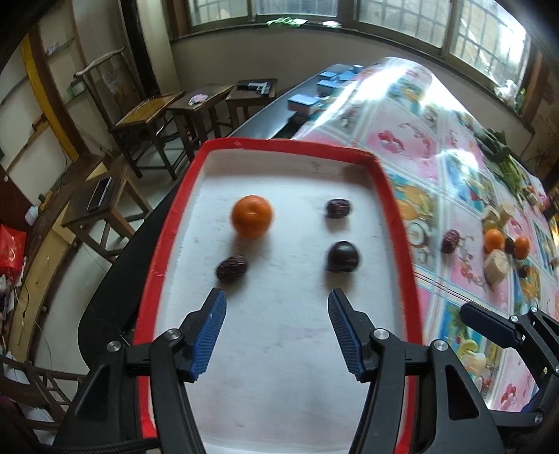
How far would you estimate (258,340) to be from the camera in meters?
0.146

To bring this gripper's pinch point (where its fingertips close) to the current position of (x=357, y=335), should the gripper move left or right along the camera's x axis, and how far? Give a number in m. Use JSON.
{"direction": "right", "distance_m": 0.032}

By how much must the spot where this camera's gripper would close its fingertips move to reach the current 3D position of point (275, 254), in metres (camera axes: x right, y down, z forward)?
(-0.001, -0.020, 0.053)

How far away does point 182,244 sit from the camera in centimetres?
18.4

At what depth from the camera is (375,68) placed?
335mm

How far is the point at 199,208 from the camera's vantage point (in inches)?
8.12

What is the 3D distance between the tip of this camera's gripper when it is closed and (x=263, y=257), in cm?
5.5

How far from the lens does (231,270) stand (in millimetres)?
159

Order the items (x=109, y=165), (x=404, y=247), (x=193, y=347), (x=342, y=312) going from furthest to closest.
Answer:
(x=109, y=165) → (x=404, y=247) → (x=342, y=312) → (x=193, y=347)

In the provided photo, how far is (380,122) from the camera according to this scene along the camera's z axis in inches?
10.70

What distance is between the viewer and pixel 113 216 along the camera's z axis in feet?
2.115

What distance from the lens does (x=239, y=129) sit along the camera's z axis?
29.4cm

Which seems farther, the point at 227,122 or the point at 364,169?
the point at 227,122

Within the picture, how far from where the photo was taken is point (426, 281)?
174 mm

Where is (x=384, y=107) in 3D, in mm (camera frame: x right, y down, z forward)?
(178, -214, 280)

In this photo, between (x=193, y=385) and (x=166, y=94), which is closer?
(x=193, y=385)

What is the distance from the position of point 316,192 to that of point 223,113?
156.5 centimetres

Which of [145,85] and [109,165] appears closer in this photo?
[145,85]

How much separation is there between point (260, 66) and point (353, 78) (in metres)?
1.170

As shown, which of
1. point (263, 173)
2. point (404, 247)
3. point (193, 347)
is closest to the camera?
point (193, 347)

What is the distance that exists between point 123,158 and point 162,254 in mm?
1768

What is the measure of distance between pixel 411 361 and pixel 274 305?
11.3cm

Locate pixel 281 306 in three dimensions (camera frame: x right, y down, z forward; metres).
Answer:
(0.003, 0.054, 0.160)

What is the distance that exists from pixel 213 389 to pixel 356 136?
1.069 feet

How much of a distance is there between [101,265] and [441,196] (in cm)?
152.5

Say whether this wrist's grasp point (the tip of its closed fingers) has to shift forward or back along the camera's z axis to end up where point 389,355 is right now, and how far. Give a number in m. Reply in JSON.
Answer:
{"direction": "back", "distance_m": 0.069}

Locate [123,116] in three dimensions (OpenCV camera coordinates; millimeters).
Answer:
(-1038, -807, 1010)
